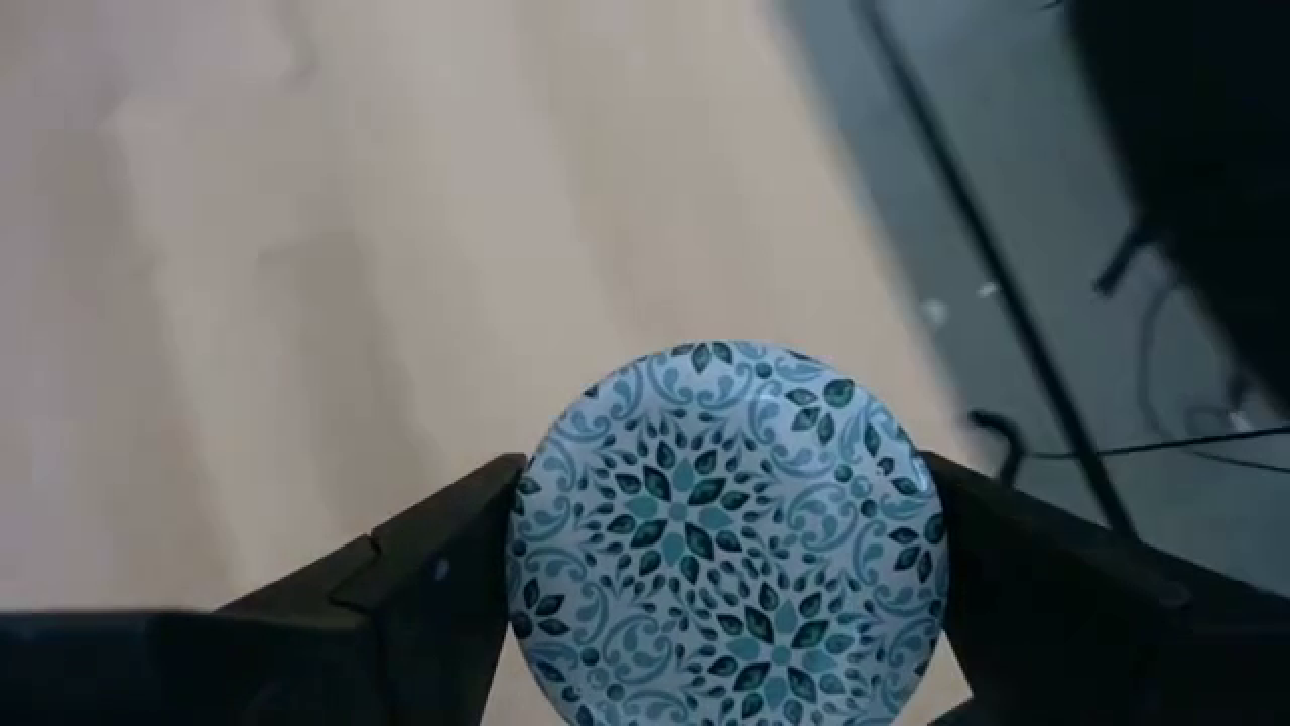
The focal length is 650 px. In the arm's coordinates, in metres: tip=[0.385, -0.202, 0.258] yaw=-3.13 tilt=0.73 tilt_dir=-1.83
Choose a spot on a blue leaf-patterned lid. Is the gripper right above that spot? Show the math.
Blue leaf-patterned lid: at (726, 535)
Where the gripper would land: (712, 479)
Error right in the picture ≈ -0.007 m (measured parallel to the ground, though from here the point appears right of the landing spot)
Error up in the picture ≈ -0.012 m
Picture right, in the arm's axes = (cos(yaw), sin(yaw)) = (cos(-3.13), sin(-3.13)) = (-1.000, -0.012)
Picture up, in the arm's axes = (-sin(yaw), cos(yaw)) = (0.012, -1.000)
Move = error right × picture right + error up × picture up = -0.007 × (-1.000, -0.012) + (-0.012) × (0.012, -1.000) = (0.007, 0.012) m
Goal = tip + move = (0.385, -0.202) + (0.007, 0.012) = (0.392, -0.190) m
Length of the move = √(0.007² + 0.012²) = 0.014 m
Lined up (within 0.02 m)? 0.014 < 0.02, so yes
